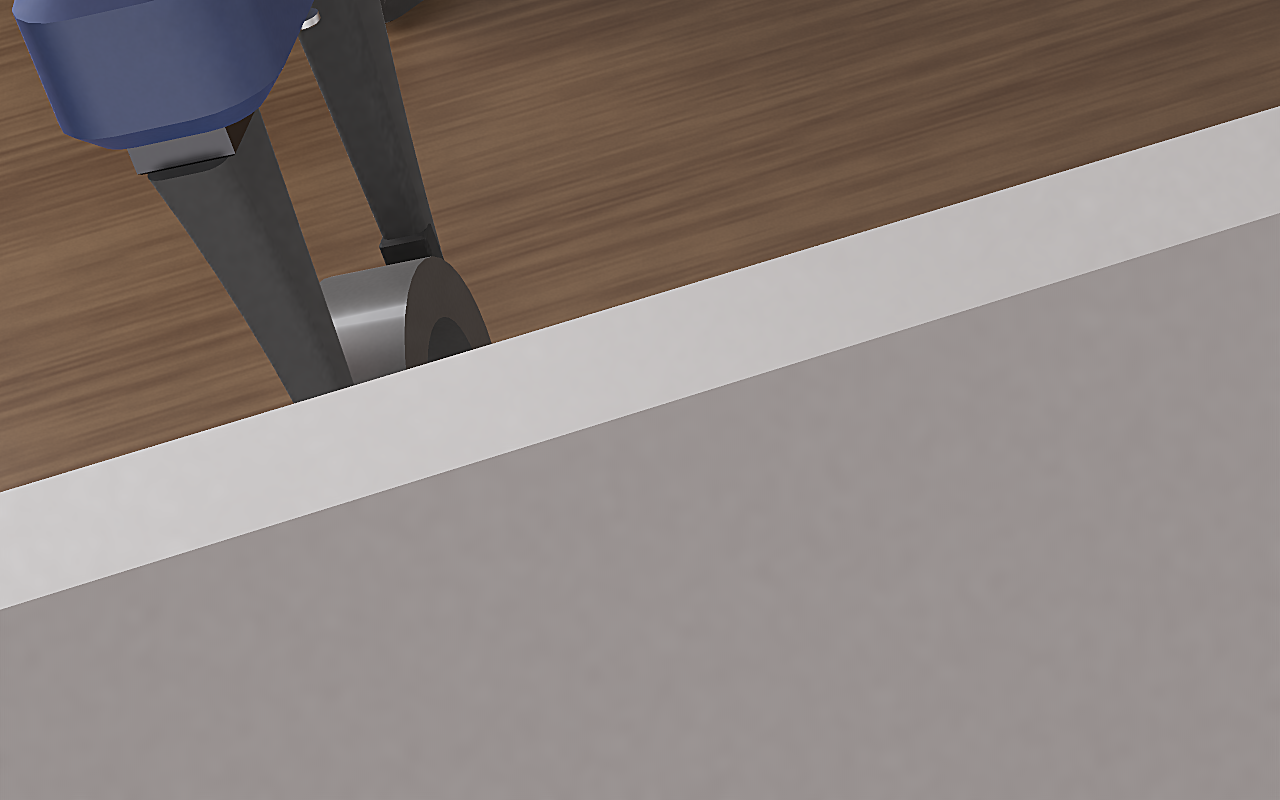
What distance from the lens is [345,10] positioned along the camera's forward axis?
730 millimetres

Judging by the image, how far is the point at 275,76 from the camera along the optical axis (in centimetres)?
64.9

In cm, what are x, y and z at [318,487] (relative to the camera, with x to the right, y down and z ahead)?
(-4.3, 1.2, 56.2)

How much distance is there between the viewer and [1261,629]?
0.668 metres

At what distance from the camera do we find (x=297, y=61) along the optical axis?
1115mm

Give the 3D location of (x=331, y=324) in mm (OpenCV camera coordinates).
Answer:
(-51, -12, 693)

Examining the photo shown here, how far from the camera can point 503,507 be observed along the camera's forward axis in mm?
573

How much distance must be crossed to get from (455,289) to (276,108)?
367 mm

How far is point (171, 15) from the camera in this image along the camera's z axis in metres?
0.636

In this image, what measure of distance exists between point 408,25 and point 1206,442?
52.8 centimetres

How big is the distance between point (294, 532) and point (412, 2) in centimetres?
58.0

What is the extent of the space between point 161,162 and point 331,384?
0.054 m

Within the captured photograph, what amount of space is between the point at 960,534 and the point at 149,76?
0.465 ft

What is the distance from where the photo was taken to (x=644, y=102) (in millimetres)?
1104

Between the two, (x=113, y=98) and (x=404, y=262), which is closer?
(x=113, y=98)

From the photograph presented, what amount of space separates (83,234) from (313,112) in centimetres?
7.3

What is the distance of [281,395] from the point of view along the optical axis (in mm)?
1028

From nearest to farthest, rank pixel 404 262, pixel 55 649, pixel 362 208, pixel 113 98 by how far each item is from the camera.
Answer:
pixel 55 649 → pixel 113 98 → pixel 404 262 → pixel 362 208

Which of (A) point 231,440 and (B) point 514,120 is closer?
(A) point 231,440

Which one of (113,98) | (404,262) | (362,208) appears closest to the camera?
(113,98)

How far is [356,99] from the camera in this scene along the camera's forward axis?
73.8 centimetres

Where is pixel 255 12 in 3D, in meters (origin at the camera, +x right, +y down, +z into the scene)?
(-0.059, -0.059, 0.645)

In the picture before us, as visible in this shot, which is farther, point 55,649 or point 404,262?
point 404,262
